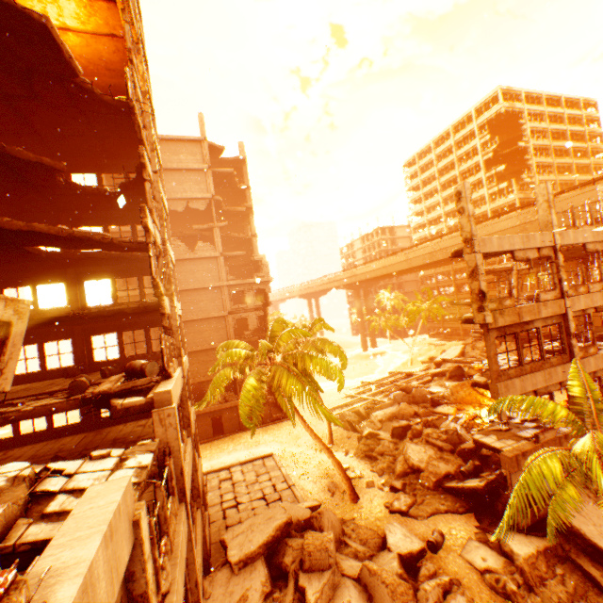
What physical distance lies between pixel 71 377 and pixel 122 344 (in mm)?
2713

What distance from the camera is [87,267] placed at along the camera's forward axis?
16.3 meters

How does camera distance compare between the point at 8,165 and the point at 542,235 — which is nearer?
the point at 8,165

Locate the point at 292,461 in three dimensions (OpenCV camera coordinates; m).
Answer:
(-0.67, 11.99, 22.64)

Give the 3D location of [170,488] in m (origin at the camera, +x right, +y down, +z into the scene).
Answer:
(-3.30, 4.70, 7.57)

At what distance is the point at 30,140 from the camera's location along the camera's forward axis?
47.8ft

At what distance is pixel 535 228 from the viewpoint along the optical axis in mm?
32500

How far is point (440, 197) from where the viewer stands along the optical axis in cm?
6247

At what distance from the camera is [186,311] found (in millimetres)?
30484

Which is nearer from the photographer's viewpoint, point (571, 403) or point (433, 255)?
point (571, 403)

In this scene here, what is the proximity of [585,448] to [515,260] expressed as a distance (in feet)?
30.0

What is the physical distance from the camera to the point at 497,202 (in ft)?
169

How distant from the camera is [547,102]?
55.0 m

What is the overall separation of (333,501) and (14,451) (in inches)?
646

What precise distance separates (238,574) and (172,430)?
764 cm

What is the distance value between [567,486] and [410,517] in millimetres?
9713

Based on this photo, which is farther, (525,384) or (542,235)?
(542,235)

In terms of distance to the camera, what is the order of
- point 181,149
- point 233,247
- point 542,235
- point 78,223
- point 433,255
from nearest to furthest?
point 542,235
point 78,223
point 181,149
point 233,247
point 433,255

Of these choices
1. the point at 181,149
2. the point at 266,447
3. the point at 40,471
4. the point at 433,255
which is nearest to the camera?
the point at 40,471

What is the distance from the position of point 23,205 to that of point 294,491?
21.4 m

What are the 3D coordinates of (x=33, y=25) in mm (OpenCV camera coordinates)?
(-7904, -8127, 8891)

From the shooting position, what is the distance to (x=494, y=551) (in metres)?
12.3

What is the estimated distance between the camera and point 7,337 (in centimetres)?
545
